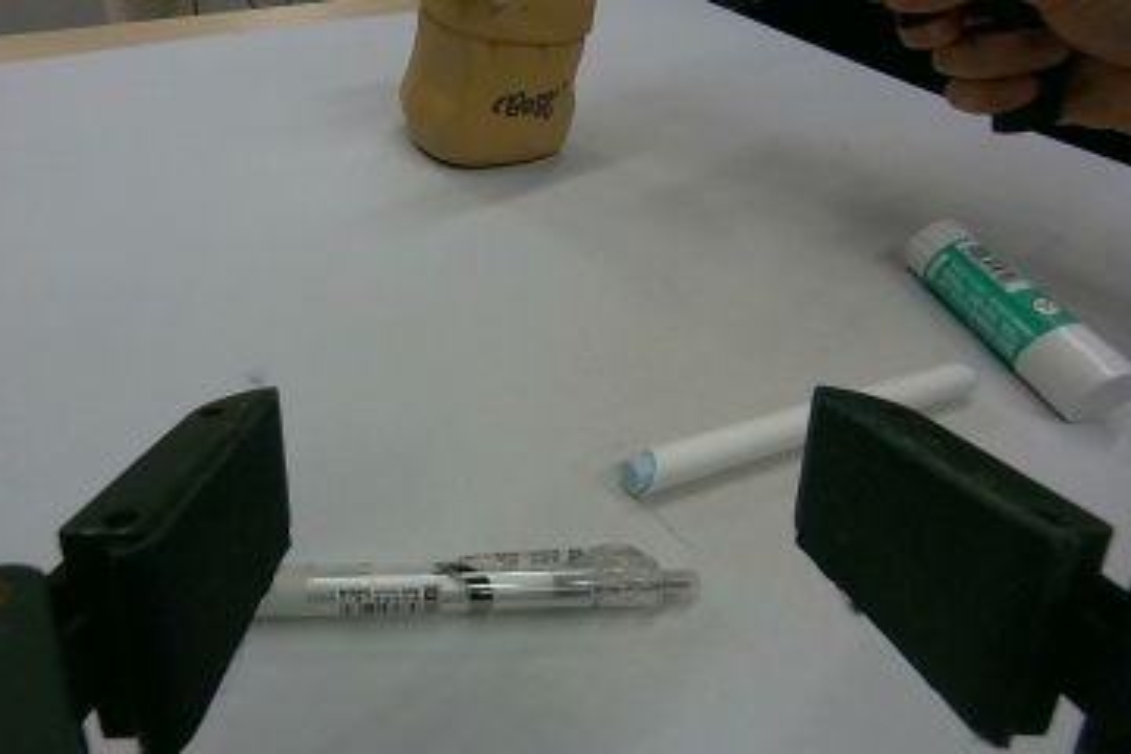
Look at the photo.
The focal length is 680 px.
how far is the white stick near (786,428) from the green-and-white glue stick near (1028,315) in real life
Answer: Just about 12.4 cm.
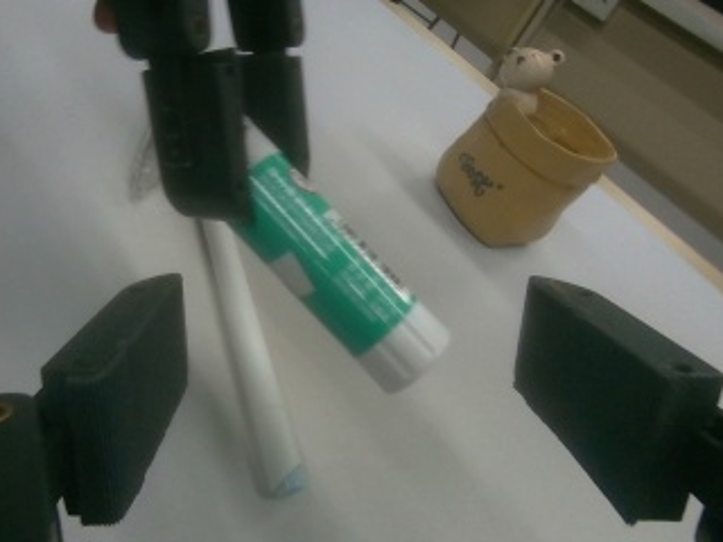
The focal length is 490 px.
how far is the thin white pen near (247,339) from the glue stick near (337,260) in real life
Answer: Just about 8.1 cm.
